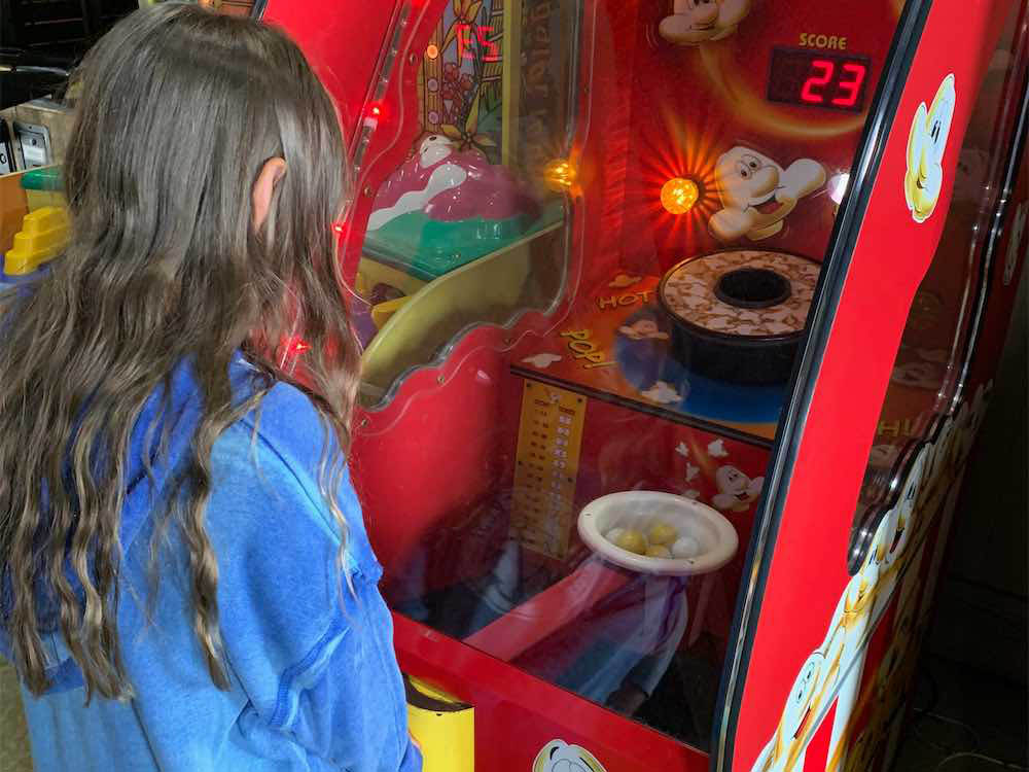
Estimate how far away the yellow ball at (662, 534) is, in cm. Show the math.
Opposite edges: (647, 532), (678, 532)
Actual size ≈ 4.2 cm
Size in the image = 678 - 647 = 31 px
Focal length ≈ 1010 px
Distance = focal length * actual size / size in the image = 1010 * 4.2 / 31 = 136.8 cm
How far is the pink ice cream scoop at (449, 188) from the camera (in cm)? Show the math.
Opposite edges: (368, 218), (533, 202)
Actual size ≈ 25.4 cm
Size in the image = sqrt((533 - 368)^2 + (218 - 202)^2) = 166 px
Distance = focal length * actual size / size in the image = 1010 * 25.4 / 166 = 154.5 cm
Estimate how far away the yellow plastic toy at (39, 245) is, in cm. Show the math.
Opposite edges: (55, 205), (19, 276)
Actual size ≈ 13.7 cm
Size in the image = sqrt((55 - 19)^2 + (276 - 205)^2) = 80 px
Distance = focal length * actual size / size in the image = 1010 * 13.7 / 80 = 173.0 cm
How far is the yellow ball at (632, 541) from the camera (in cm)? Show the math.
Opposite edges: (614, 541), (645, 541)
Actual size ≈ 4.2 cm
Size in the image = 645 - 614 = 31 px
Distance = focal length * actual size / size in the image = 1010 * 4.2 / 31 = 136.8 cm
